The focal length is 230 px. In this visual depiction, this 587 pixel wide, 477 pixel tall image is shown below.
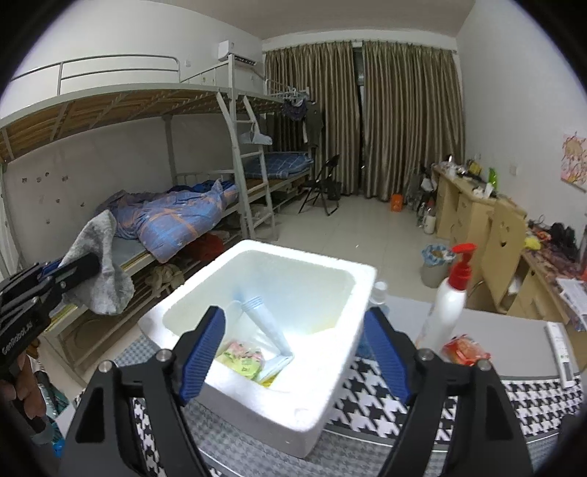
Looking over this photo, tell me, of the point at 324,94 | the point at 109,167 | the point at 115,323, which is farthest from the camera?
the point at 324,94

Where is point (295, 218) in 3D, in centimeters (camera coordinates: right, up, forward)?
(1.5, 40.4, 278.8)

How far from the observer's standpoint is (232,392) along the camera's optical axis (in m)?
0.113

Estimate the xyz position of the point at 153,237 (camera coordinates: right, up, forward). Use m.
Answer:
(-0.815, 0.074, 1.128)

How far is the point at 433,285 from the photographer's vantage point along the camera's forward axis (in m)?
1.473

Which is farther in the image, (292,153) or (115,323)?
(292,153)

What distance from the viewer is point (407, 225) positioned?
2493 millimetres

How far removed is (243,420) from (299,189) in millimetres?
3383

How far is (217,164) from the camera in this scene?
9.087ft

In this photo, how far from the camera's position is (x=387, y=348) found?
0.080m

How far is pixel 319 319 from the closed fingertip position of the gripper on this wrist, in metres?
0.143

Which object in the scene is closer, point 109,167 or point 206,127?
point 109,167

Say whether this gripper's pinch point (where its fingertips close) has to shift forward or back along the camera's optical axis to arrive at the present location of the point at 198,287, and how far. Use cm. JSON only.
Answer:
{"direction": "forward", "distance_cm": 8.2}

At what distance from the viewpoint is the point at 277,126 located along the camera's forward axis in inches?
136.81

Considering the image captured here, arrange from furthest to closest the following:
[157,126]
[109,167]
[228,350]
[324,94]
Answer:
[324,94], [157,126], [109,167], [228,350]

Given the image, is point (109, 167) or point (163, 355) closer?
point (163, 355)

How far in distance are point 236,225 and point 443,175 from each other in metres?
2.363

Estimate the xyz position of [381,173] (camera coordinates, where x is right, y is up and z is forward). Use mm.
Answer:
(1363, 1199, 3184)

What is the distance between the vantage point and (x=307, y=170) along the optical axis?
11.084 feet

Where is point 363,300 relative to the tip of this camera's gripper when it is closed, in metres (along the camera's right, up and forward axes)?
(0.058, -0.006, 0.053)

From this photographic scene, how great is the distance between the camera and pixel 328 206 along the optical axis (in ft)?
10.251

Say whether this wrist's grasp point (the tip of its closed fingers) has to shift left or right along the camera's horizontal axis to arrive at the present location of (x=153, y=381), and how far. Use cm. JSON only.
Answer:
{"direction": "left", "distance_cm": 4.8}

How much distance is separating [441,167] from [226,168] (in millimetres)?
2877

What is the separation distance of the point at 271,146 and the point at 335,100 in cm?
140.3

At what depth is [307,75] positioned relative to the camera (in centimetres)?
282.1

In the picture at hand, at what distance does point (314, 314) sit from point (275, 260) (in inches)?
3.15

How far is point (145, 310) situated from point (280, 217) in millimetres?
1926
